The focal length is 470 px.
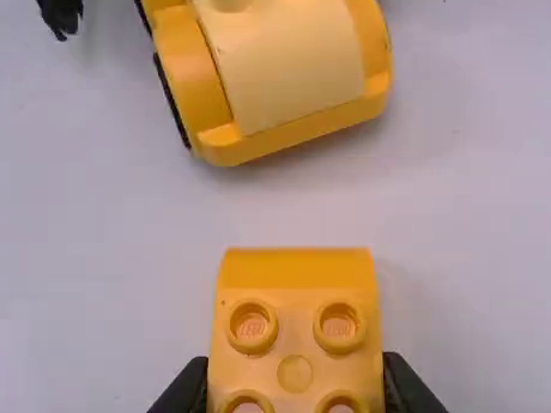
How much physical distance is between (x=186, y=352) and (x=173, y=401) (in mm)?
37

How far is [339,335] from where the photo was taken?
8.4cm

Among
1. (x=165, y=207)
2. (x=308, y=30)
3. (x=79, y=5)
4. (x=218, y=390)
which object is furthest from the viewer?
(x=79, y=5)

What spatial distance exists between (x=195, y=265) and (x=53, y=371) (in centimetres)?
4.0

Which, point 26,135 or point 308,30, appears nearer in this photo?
point 308,30

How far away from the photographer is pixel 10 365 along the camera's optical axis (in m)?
0.11

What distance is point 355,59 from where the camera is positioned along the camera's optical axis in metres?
0.10

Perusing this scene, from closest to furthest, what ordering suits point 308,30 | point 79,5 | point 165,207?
point 308,30 → point 165,207 → point 79,5

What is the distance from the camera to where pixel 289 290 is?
0.289 ft

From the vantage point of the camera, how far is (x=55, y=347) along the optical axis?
112 millimetres

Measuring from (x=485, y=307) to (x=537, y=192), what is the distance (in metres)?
0.04

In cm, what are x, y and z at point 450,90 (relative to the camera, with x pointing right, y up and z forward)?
(5.4, 3.5, 14.1)

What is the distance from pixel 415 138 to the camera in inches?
5.24

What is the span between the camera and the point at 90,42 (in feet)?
0.54

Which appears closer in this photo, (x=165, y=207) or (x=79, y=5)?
(x=165, y=207)

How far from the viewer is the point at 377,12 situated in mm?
111

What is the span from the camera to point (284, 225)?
12.3 centimetres

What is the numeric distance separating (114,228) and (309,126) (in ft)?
0.19

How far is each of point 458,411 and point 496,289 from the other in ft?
0.10

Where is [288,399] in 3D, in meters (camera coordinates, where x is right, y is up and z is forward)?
(0.002, -0.033, 0.079)

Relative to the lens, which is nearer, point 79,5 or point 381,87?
point 381,87

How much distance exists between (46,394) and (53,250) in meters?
0.04

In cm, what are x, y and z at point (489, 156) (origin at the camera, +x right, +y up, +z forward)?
(6.0, 1.4, 12.8)
